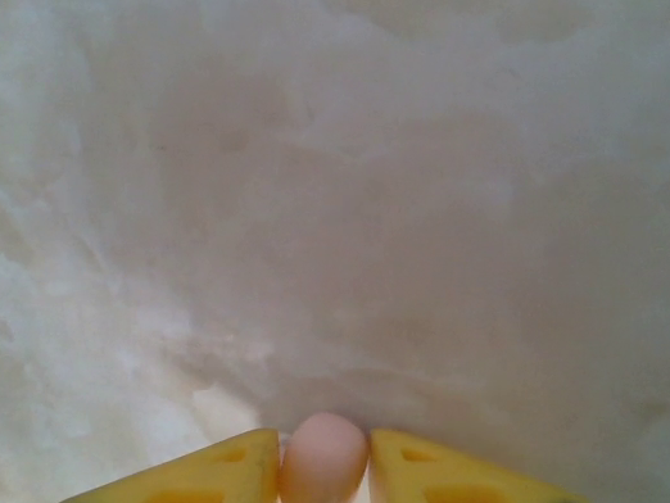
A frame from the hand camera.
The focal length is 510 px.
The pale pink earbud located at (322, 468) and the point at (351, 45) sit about 6.9 centimeters from each other.
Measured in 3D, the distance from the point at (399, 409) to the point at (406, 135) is 4.7 centimeters.
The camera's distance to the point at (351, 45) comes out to 7.5 centimeters.
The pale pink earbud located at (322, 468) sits 8.6 centimeters from the camera.
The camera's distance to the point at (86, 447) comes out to 13.6 centimeters.
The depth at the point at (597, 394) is 7.4 centimeters.
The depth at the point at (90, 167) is 10.5 centimeters.
